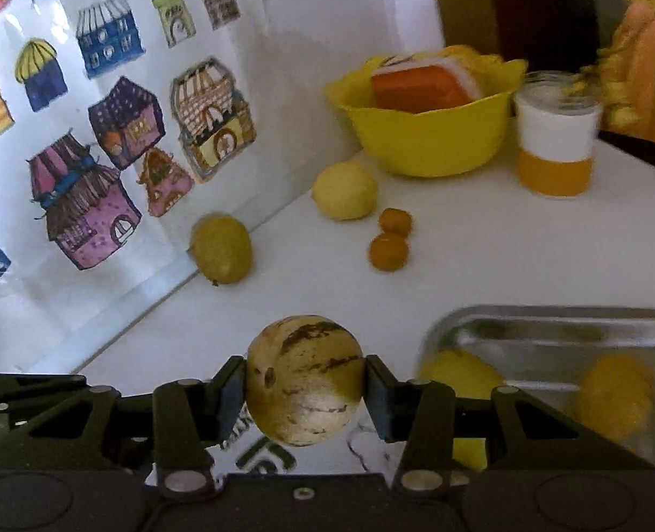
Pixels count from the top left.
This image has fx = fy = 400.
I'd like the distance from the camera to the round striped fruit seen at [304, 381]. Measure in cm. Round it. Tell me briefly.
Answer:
About 12 centimeters from the camera.
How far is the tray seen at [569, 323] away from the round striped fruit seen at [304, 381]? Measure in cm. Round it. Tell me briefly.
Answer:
It comes to 20 centimeters.
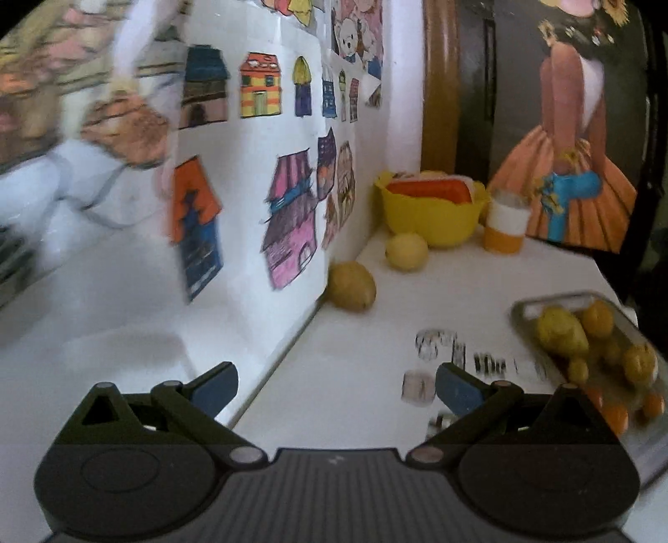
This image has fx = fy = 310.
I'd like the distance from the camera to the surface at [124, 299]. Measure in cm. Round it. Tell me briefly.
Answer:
About 12 centimeters from the camera.
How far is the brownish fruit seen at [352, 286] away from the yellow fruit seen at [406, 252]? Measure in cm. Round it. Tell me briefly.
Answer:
It comes to 13 centimeters.
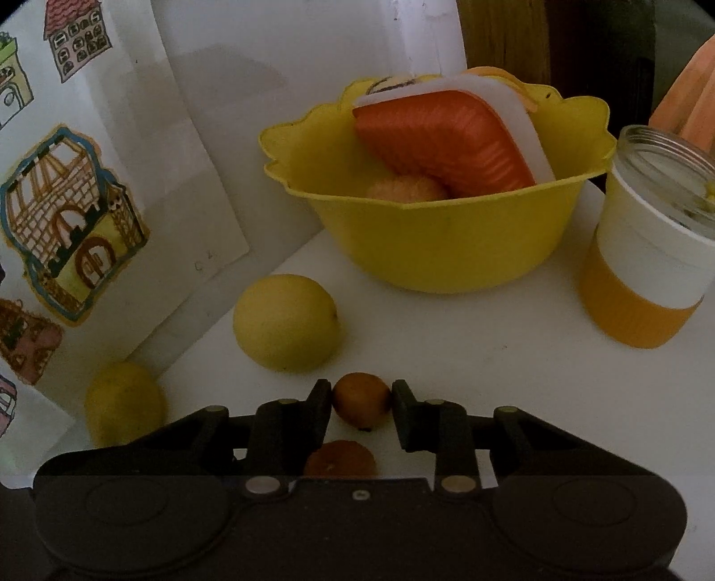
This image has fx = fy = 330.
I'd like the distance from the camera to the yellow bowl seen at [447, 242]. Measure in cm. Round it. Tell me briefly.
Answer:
About 14 centimeters from the camera.
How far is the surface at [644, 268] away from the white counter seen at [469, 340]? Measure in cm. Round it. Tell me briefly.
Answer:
It comes to 11 centimeters.
